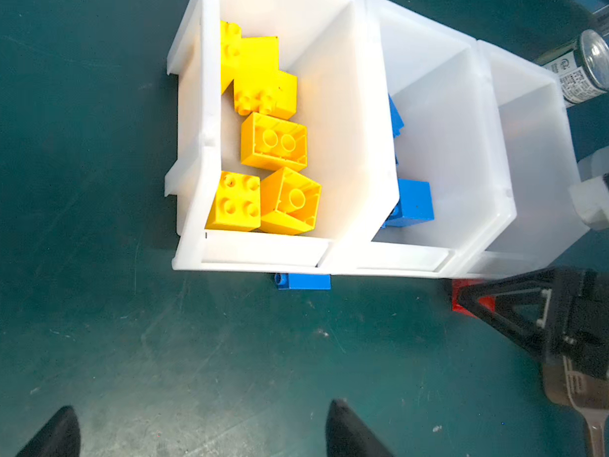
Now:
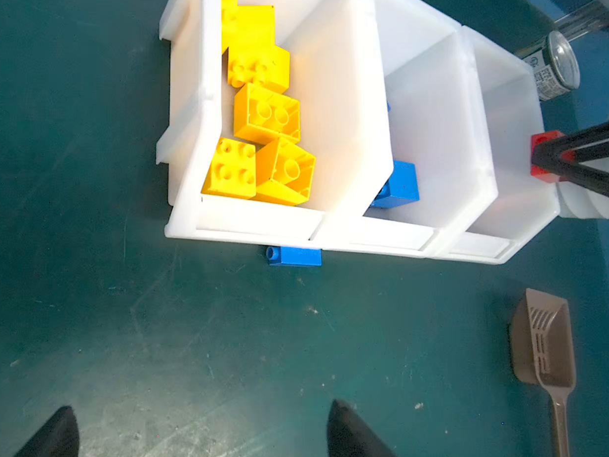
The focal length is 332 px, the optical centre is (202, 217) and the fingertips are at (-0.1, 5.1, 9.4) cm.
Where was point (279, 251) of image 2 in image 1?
[287, 277]
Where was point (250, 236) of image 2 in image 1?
[256, 266]
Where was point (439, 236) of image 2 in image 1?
[455, 257]
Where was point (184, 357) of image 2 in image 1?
[194, 383]
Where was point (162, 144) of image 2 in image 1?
[170, 177]
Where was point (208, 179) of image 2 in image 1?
[212, 215]
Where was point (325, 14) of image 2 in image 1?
[329, 40]
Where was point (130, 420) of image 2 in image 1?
[142, 444]
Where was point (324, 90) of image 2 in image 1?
[329, 116]
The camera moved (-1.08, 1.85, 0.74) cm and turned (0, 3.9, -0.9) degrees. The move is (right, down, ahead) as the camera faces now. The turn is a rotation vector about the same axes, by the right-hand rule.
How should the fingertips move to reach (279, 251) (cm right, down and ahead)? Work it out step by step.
Same point in image 1: (287, 277)
Lens distortion: small, but non-square pixels can throw off triangulation
Estimated depth: about 23.9 cm
Right of the camera: about 5.5 cm
Down from the camera: about 2.3 cm
From the fingertips = (right, down, depth) - fingertips = (5.5, 2.3, 23.9) - (-0.1, 5.1, 9.4) = (5.6, -2.8, 14.5) cm
Is that point where the fingertips would close? no
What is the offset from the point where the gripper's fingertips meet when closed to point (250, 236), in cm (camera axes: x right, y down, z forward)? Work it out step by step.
Same point in image 1: (256, 266)
Lens distortion: small, but non-square pixels can throw off triangulation
Estimated depth: about 21.0 cm
Right of the camera = (x - centre x) * depth / focal length = (250 - 202) * 21.0 / 332 = 3.0 cm
Down from the camera = (y - centre y) * depth / focal length = (236 - 217) * 21.0 / 332 = 1.2 cm
From the fingertips = (right, down, depth) - fingertips = (3.0, 1.2, 21.0) - (-0.1, 5.1, 9.4) = (3.1, -3.9, 11.6) cm
Is that point where the fingertips would close? no
